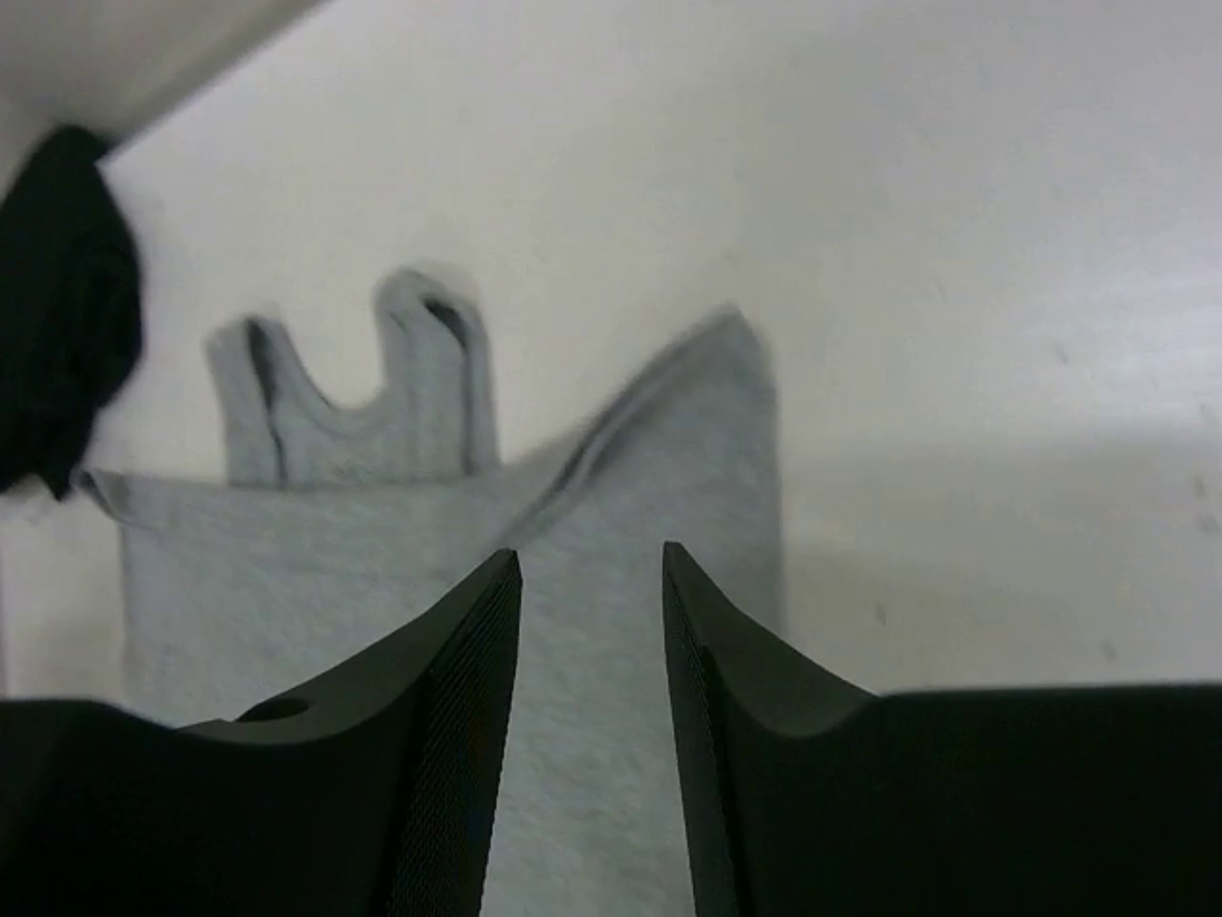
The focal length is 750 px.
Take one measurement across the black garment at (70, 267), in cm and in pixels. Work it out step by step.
Real size ≈ 22.5 cm
Edges: (70, 128), (70, 478)
Size in the image = 478 - 128 = 350 px
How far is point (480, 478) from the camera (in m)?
0.288
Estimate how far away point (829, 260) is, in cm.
21.0
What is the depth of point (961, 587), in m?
0.193
